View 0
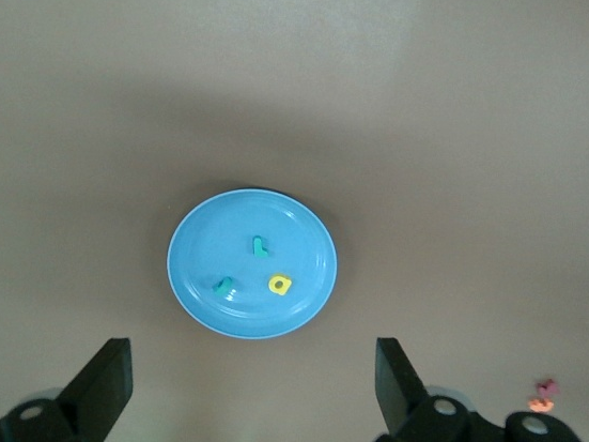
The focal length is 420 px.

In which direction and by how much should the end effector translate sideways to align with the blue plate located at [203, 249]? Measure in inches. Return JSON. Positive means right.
{"right_in": -3.3}

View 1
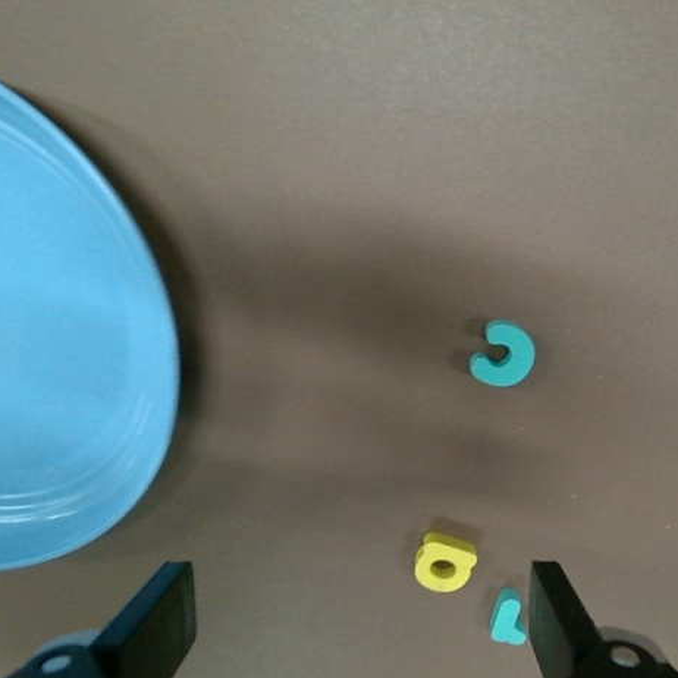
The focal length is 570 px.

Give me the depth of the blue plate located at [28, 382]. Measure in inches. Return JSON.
{"answer_in": 8.9}

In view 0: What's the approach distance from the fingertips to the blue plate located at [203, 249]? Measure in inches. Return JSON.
{"answer_in": 13.1}

